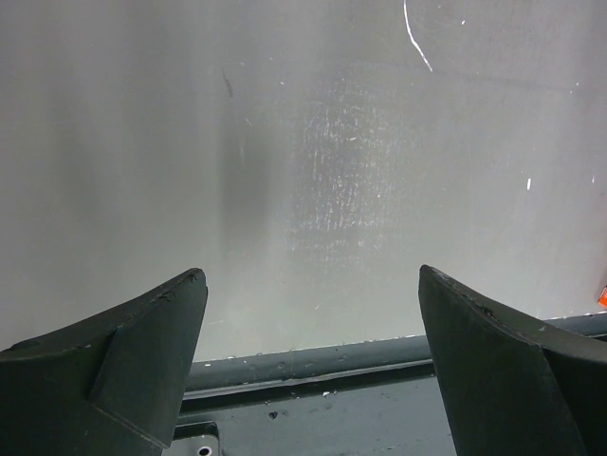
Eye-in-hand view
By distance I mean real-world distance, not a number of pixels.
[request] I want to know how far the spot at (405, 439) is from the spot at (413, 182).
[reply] 21.6 centimetres
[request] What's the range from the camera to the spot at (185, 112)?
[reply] 18.7 centimetres
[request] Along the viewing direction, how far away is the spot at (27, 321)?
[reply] 19.8 centimetres
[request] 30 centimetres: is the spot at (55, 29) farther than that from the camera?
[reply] no
